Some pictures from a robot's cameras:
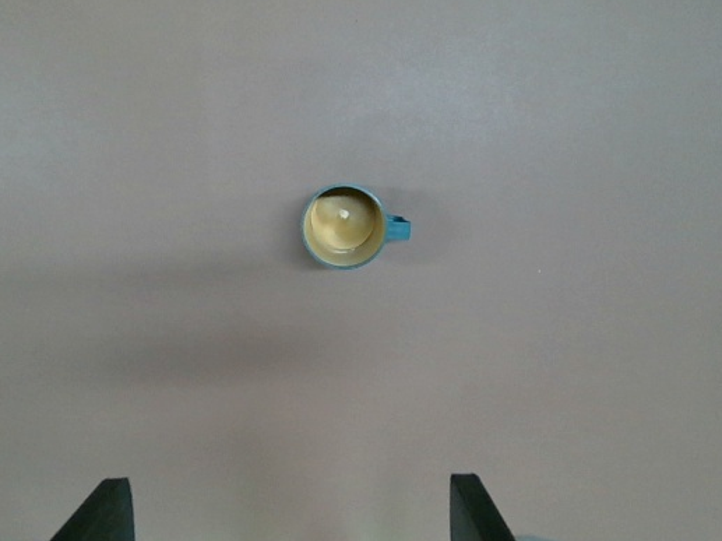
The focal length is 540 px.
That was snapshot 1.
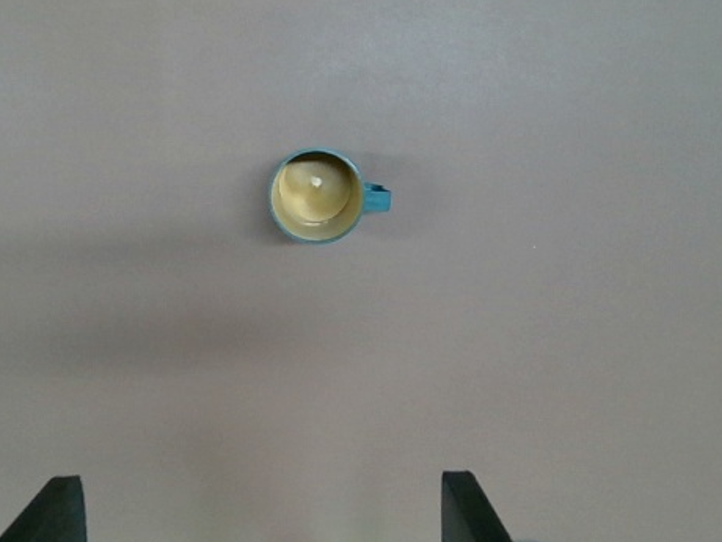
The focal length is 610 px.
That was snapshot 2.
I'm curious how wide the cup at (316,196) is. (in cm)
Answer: The cup at (316,196): about 8.9 cm.
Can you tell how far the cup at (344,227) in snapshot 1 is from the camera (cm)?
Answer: The camera is 59.5 cm from the cup at (344,227) in snapshot 1.
